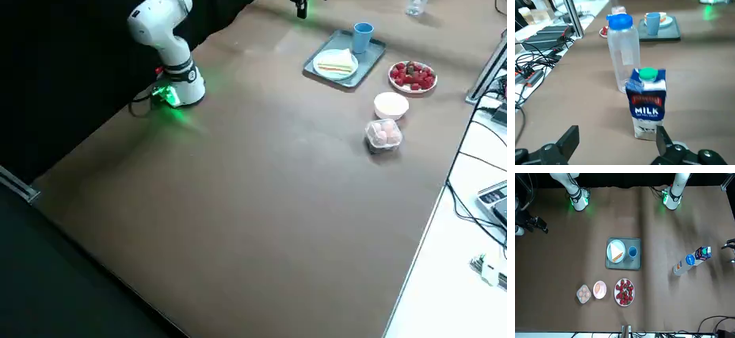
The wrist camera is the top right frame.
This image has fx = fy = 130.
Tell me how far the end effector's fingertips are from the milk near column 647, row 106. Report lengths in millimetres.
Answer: About 118 mm
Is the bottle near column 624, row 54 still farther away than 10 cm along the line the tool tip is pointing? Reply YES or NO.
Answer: YES
